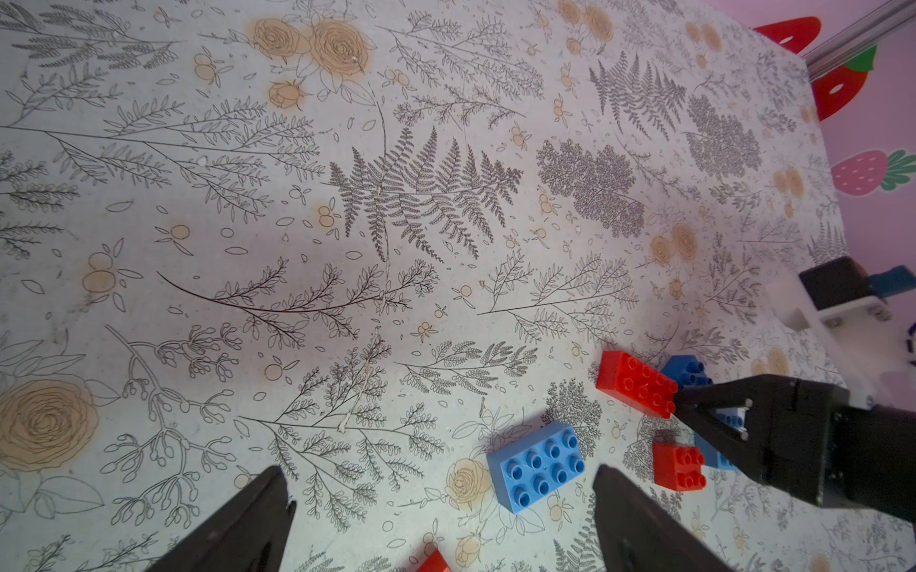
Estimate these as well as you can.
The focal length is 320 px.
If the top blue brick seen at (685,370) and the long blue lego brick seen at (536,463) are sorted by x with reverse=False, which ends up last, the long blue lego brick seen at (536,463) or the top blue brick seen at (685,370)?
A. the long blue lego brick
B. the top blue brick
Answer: B
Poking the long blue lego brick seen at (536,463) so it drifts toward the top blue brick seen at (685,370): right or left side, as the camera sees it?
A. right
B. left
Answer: B
